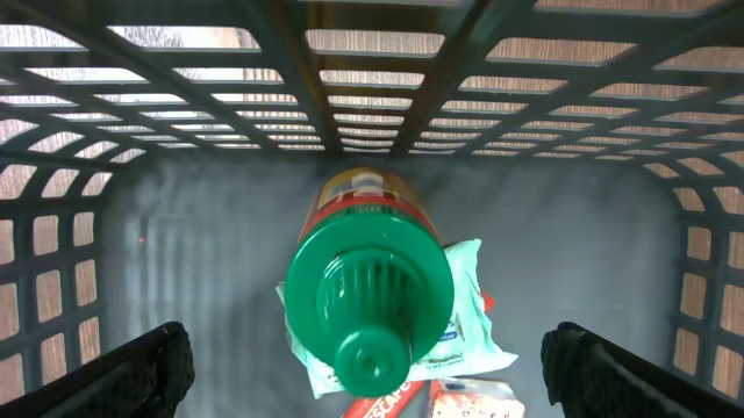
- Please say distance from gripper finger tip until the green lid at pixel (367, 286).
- 0.025 metres
